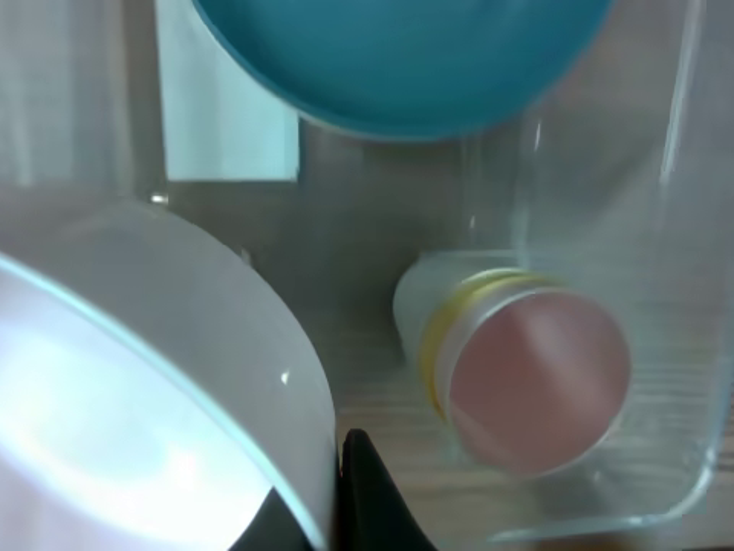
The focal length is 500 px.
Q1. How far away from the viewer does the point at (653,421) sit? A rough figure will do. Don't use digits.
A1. fifteen inches

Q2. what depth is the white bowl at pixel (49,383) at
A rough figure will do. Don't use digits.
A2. five inches

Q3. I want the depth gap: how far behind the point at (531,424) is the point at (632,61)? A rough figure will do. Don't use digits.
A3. four inches

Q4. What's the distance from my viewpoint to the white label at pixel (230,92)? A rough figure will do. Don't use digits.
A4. ten inches

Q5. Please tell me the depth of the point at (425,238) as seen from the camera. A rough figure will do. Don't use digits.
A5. twelve inches

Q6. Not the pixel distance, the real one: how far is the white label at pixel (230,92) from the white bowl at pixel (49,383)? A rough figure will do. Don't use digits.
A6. eight inches

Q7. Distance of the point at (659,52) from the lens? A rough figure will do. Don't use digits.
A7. twelve inches

